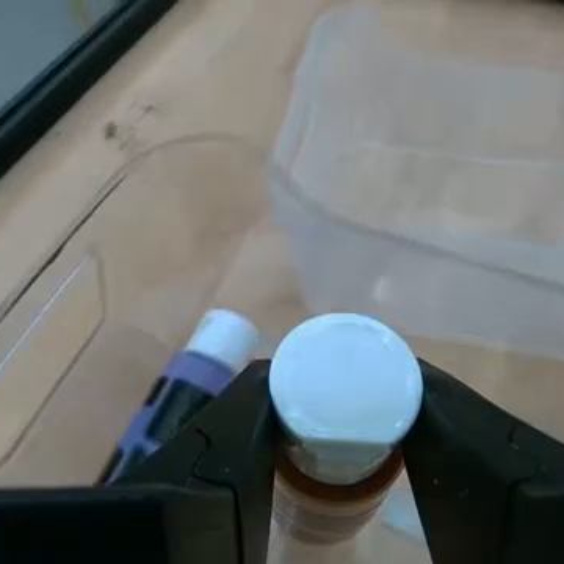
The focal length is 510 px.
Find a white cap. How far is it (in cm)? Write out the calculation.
Location: (345, 367)
Opposite edges: (279, 416), (421, 373)
Apparent size = √((421 − 279)² + (416 − 373)²) = 148 px
Real size ≈ 2.5 cm
Distance from the camera = focal length × real size / apparent size = 510 × 2.5 / 148 = 8.6 cm
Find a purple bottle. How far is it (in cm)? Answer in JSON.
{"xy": [202, 368], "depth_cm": 19.2}
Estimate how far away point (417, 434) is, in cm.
8.7
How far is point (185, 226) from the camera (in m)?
0.278
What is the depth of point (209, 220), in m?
0.279
